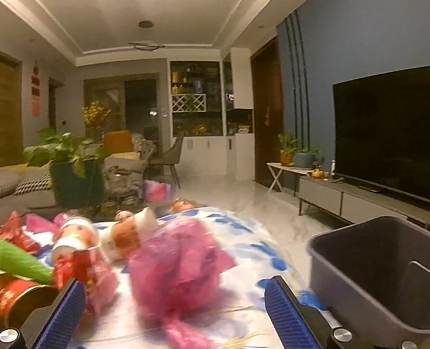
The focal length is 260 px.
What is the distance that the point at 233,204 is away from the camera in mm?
3009

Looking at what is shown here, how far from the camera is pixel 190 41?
468.4cm

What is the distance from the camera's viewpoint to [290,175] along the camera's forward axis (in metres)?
3.337

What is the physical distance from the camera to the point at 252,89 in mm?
4717

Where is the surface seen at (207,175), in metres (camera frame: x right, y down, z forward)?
(-0.137, 0.024, 5.205)

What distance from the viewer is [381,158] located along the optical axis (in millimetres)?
1722

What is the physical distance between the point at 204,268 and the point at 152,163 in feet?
12.018

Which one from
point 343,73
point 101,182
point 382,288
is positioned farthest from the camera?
point 343,73

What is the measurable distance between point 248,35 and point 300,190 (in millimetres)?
2848

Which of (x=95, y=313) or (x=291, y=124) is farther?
(x=291, y=124)

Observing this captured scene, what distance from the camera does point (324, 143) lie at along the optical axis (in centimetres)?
273.2

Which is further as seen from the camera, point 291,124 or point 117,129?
point 117,129

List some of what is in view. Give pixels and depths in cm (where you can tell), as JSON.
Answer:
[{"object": "pink bag", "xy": [180, 272], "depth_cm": 23.2}, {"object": "TV", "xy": [406, 131]}, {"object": "grey bin", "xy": [394, 272], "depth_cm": 38.5}]

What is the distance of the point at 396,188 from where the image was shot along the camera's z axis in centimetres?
156.6

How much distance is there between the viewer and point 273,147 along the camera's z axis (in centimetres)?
410.8

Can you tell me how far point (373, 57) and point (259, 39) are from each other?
267.4 centimetres

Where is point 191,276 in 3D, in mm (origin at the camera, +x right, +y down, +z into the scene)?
(-20, 95, 233)

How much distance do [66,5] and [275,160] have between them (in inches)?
147.22
